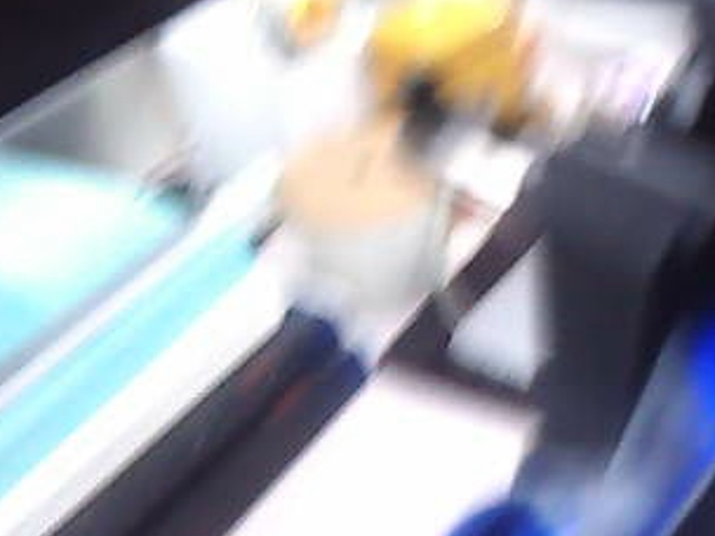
1. I'm wondering how far the file bag at pixel (650, 469) is from the point at (495, 407). I need it in mm.
419 mm.
2. Tell me the distance between the point at (43, 323) and the point at (638, 318). I need it in mm.
411 mm.
3. Compared with the point at (43, 323), is the file bag at pixel (650, 469) closer to the camera? Return a boolean.
True
4. Can you tell how far the point at (638, 318) is from the camera? I need it in mm.
135 mm.
5. please estimate depth for the point at (377, 257)
I need it in mm.
592 mm.
6. Camera-wise, the point at (212, 262) or the point at (457, 19), which is closer?
The point at (212, 262).
7. How far is the point at (490, 466) from where the picture was taken? I need it in mm.
526 mm.
8. Depth of the point at (495, 407) from the viewer? I need it in mm.
552 mm.
